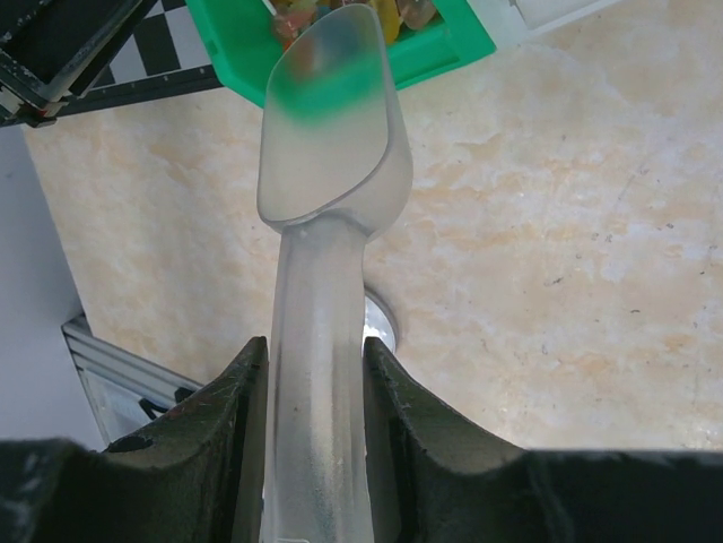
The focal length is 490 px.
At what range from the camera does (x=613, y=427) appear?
0.33m

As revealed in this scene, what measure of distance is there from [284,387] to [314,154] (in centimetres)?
8.0

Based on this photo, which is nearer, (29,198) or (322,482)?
(322,482)

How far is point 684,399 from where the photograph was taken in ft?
0.98

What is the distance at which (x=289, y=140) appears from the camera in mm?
173

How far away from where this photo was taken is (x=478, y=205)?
30.0 centimetres

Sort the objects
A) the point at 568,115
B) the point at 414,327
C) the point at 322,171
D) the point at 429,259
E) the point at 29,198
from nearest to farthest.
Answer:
the point at 322,171
the point at 568,115
the point at 429,259
the point at 414,327
the point at 29,198

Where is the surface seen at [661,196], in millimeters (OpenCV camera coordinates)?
(152, -38, 256)

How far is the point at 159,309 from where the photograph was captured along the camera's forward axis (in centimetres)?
51.1

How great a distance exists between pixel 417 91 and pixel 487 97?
40mm

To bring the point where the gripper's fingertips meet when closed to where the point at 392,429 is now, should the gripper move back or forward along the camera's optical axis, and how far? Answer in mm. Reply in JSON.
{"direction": "back", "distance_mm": 67}

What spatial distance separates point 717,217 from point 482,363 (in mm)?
166

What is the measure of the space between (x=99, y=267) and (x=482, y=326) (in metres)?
0.42

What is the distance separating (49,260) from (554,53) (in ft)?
2.02

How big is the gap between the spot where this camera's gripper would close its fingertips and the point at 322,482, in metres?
0.04

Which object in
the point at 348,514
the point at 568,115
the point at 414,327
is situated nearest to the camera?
the point at 348,514

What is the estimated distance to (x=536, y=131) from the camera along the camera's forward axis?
267 millimetres

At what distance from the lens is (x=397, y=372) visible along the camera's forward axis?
0.11 meters

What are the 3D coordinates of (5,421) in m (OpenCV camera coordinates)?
(-0.457, 0.192, 0.593)

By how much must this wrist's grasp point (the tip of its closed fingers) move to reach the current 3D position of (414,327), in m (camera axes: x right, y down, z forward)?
(0.051, 0.020, 0.219)

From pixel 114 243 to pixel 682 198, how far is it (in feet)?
1.59

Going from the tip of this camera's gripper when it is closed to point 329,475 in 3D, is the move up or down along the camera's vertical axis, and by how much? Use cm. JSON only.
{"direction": "down", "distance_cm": 2.9}

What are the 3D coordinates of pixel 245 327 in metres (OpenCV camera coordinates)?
(-0.111, 0.053, 0.460)

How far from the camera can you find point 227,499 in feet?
0.22

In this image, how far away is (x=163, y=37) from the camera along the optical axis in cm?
32.0

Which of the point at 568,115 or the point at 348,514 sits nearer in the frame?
the point at 348,514

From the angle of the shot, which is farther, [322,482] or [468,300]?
[468,300]
